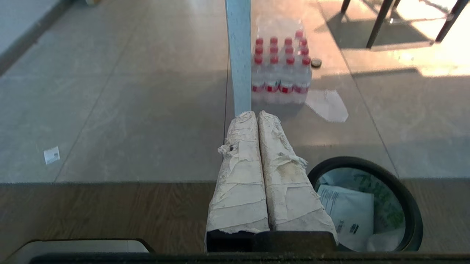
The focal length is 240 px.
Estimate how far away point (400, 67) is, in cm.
120.8
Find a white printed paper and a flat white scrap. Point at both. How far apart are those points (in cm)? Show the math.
White printed paper: pixel (345, 216), depth ≈ 55.6 cm
Flat white scrap: pixel (328, 106), depth ≈ 104.5 cm
Difference across the image ≈ 35.2 cm
Depth difference = 104.5 - 55.6 = 48.9 cm
Distance = √(difference across the image² + depth difference²) = √(35.2² + 48.9²) = 60.3 cm
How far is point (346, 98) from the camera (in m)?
1.075
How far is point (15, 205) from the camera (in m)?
0.805
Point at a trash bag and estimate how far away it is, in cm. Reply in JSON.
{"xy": [385, 212], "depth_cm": 53.2}
